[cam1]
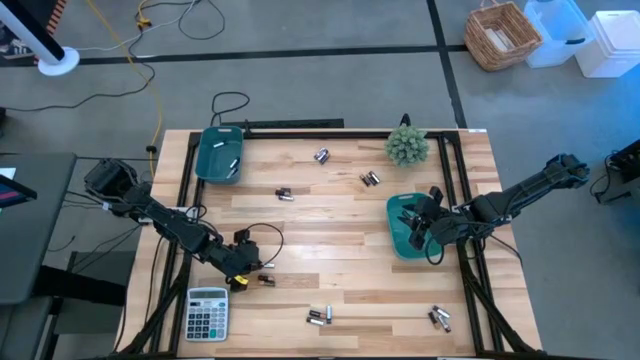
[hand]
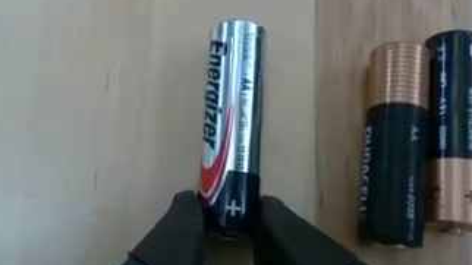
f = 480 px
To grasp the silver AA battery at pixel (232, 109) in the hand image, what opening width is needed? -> approx. 13 mm
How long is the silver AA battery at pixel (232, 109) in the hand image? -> approx. 49 mm
